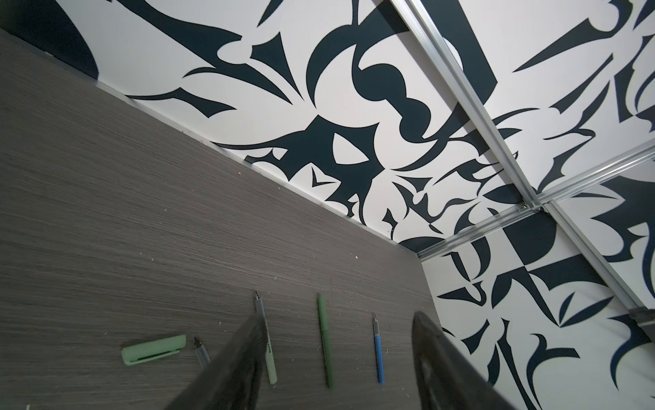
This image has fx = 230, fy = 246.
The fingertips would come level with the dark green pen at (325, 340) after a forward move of 8 in.
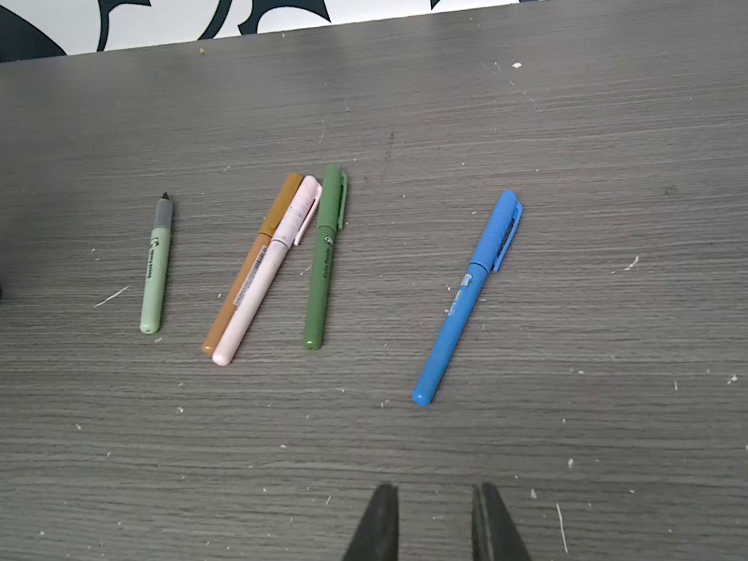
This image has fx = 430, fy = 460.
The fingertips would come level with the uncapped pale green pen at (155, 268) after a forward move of 8 in.
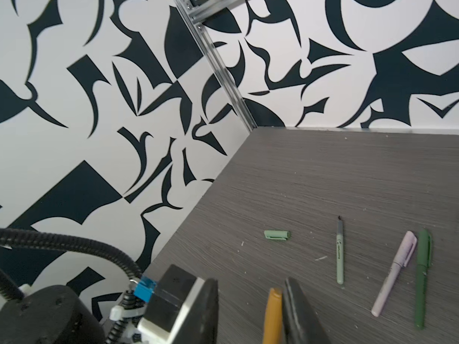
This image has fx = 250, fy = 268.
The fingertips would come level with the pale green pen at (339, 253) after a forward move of 10 in.
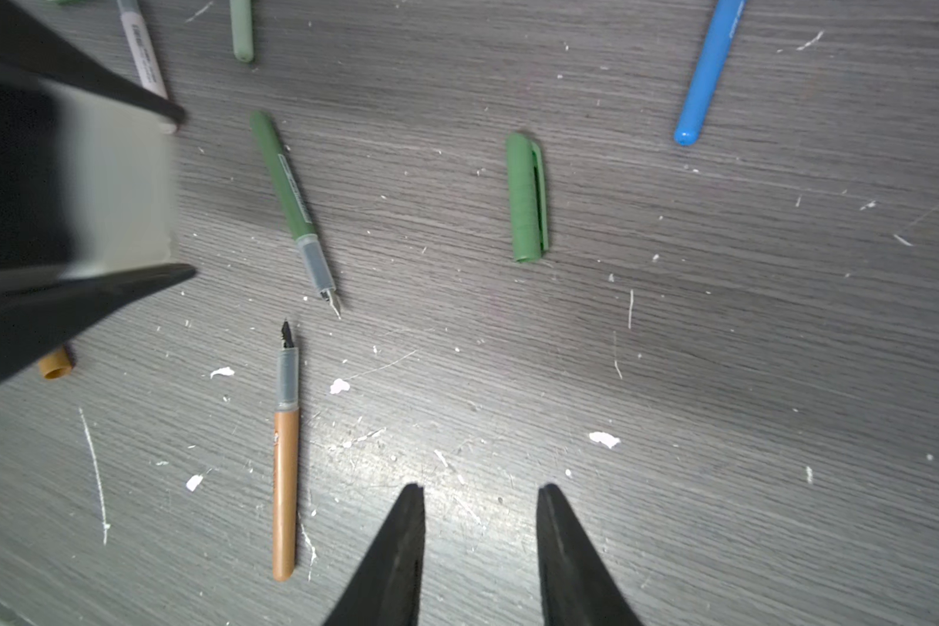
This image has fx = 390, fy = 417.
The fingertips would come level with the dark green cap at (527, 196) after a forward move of 5 in.
